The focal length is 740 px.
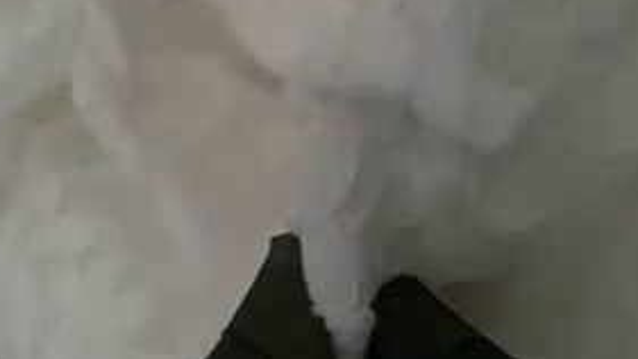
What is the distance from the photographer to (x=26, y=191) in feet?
0.66

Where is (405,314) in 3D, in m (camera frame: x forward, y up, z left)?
(0.080, -0.014, -0.009)

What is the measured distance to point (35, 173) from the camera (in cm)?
20.0

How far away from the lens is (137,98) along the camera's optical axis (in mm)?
183

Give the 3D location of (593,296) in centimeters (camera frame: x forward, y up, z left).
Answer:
(16.5, -2.5, -5.9)

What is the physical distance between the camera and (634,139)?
0.16 metres

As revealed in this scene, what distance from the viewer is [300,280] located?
0.09 m

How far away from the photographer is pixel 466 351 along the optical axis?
0.07m

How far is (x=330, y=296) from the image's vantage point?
0.280 ft

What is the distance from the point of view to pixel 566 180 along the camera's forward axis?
0.16 meters

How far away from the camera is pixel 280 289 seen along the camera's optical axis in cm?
8.6
